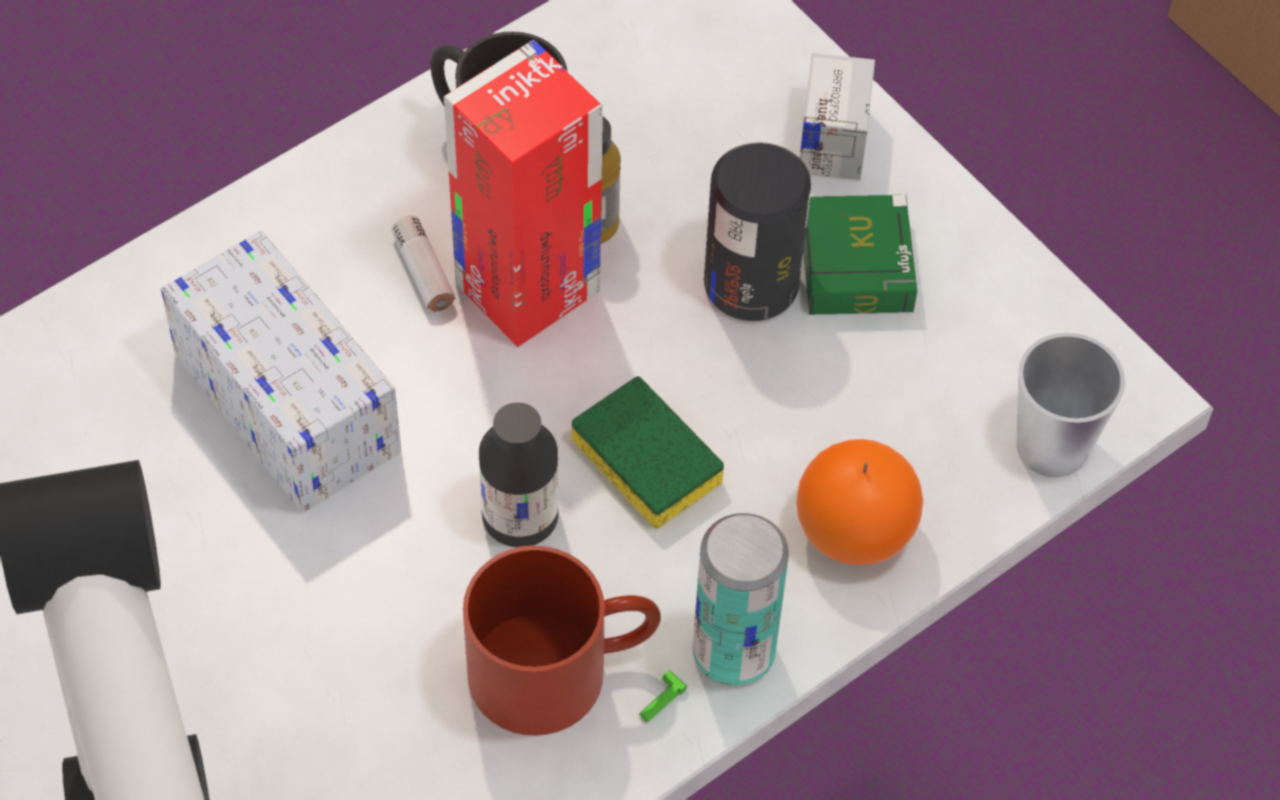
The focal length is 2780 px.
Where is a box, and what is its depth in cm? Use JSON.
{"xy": [836, 115], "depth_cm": 192.8}
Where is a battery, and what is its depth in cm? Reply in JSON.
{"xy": [423, 263], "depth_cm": 189.9}
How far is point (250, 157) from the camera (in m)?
3.115
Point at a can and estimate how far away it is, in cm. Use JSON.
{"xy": [739, 598], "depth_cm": 165.3}
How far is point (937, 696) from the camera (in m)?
2.773
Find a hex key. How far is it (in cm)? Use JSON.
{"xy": [664, 696], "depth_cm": 174.2}
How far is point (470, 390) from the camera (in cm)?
187.0
